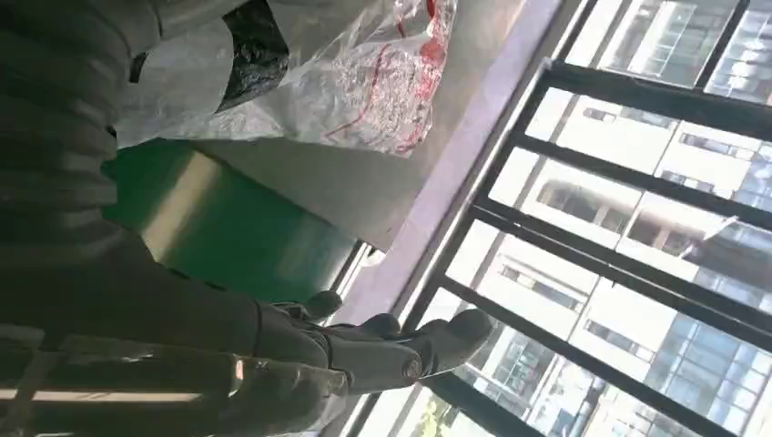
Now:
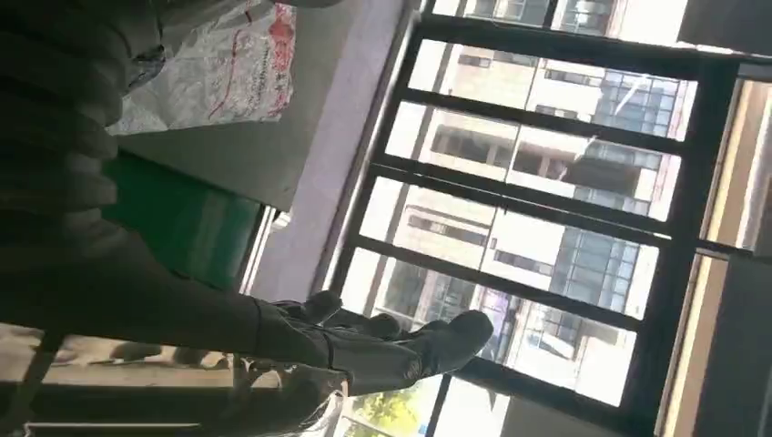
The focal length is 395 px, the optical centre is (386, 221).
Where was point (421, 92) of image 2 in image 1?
[538, 140]
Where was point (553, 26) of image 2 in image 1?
[706, 88]
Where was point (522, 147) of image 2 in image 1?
[639, 214]
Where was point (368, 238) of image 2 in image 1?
[453, 279]
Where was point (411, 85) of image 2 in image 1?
[528, 132]
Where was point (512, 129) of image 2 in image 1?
[631, 193]
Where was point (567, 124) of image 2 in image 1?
[700, 197]
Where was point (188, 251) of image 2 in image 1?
[281, 275]
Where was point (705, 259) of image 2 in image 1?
out of view
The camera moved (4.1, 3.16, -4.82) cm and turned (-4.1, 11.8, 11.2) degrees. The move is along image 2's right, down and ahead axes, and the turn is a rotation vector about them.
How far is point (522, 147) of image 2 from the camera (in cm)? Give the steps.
In image 1: (639, 214)
Lens distortion: small
With the camera's turn undone = (639, 214) rotated by (4.1, -11.8, -11.2) degrees = (530, 151)
Disparity in x = 530 - 522 = 8 px, too small to triangulate
Depth by eye ~ 229.0 cm
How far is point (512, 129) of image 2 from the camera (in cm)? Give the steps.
In image 1: (631, 193)
Lens distortion: small
With the camera's turn undone = (631, 193) rotated by (4.1, -11.8, -11.2) degrees = (521, 133)
Disparity in x = 521 - 512 = 9 px, too small to triangulate
Depth by eye ~ 231.8 cm
